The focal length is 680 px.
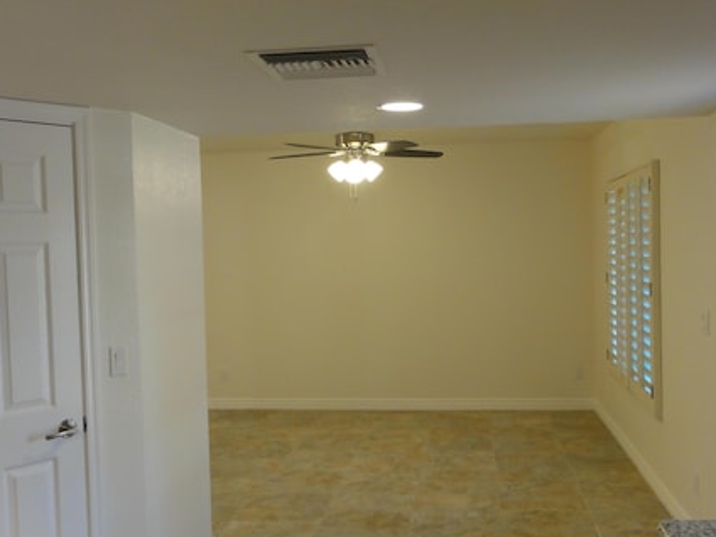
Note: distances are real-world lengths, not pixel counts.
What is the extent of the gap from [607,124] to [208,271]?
3.85 meters

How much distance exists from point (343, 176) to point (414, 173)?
188cm

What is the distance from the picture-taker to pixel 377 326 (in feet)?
21.2

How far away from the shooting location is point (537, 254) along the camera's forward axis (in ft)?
20.3

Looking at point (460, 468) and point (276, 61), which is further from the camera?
point (460, 468)

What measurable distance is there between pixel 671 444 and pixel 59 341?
3.22 meters

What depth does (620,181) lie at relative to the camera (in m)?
4.83

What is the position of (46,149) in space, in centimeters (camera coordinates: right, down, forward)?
(-116, -44, 261)

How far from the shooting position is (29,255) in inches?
101

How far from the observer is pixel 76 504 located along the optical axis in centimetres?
266

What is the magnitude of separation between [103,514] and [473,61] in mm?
2195

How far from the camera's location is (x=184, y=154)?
328cm

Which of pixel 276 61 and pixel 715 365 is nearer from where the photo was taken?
pixel 276 61

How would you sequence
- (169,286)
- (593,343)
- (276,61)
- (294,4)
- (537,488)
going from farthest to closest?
(593,343)
(537,488)
(169,286)
(276,61)
(294,4)

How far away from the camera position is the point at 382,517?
13.0 ft

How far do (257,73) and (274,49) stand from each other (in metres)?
0.26

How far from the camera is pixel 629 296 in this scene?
184 inches

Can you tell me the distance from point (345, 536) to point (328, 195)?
138 inches

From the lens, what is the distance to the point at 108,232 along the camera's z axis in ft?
8.98

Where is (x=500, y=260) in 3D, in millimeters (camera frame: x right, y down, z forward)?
(1321, -69, 6244)

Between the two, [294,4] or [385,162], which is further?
[385,162]

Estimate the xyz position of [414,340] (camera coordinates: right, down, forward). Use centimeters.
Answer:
(54, 68, 641)

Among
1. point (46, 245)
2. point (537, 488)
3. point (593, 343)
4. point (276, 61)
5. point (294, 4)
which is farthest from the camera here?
point (593, 343)
